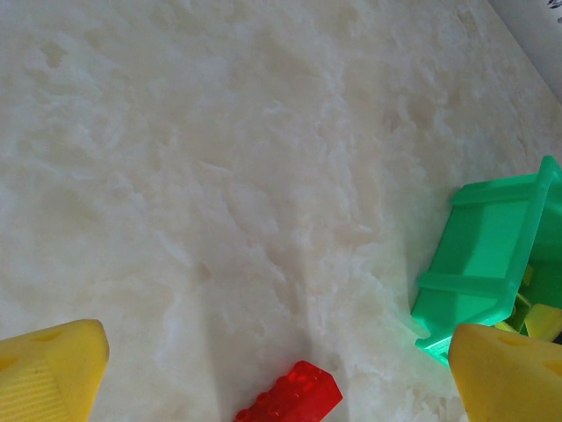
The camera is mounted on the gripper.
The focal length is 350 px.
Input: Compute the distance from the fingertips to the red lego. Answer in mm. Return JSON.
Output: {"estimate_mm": 140}
